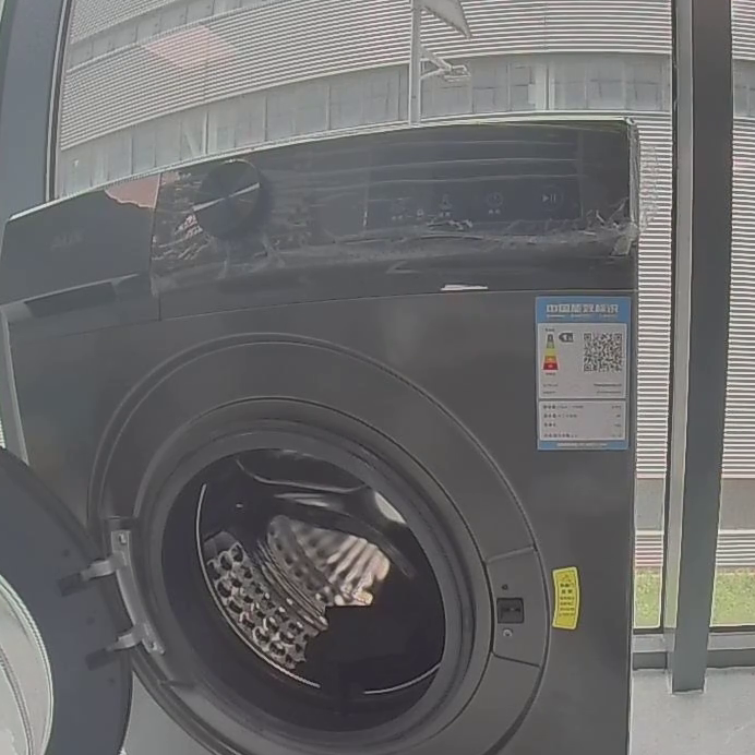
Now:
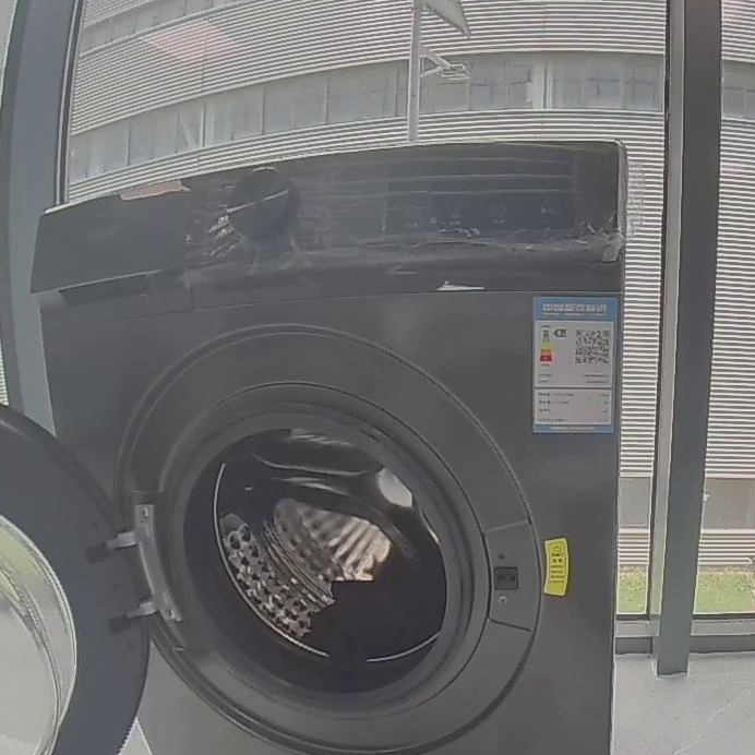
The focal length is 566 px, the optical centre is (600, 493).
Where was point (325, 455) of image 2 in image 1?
[318, 470]
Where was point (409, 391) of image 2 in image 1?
[398, 405]
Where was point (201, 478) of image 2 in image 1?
[178, 500]
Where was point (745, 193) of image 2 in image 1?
[754, 192]
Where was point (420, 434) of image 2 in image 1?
[414, 455]
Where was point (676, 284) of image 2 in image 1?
[688, 286]
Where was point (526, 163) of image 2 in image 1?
[525, 146]
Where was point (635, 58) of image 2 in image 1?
[639, 58]
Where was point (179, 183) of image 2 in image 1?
[146, 182]
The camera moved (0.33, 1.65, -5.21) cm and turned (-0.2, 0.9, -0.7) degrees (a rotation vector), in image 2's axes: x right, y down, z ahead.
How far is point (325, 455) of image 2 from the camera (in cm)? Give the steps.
Same point in image 1: (318, 470)
Lens distortion: too large to triangulate
Estimated depth ≈ 52.7 cm
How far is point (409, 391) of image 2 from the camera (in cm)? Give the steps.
Same point in image 1: (398, 405)
Lens distortion: too large to triangulate
Estimated depth ≈ 45.5 cm
